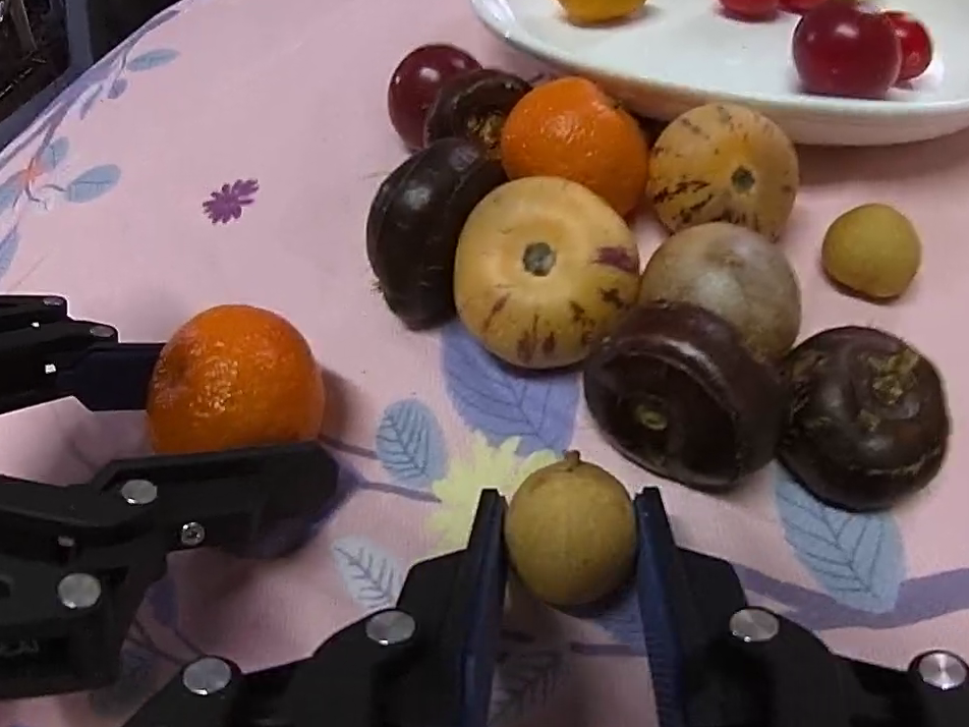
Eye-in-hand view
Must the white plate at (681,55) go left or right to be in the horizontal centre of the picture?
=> Left
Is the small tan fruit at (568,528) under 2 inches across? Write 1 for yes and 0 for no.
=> 1
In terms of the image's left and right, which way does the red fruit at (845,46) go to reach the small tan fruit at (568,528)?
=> Left
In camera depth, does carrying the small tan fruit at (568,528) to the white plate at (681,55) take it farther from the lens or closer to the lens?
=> Farther
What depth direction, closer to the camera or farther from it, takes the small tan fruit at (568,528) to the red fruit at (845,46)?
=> Farther
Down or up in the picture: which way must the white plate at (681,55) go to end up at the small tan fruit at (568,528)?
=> Down
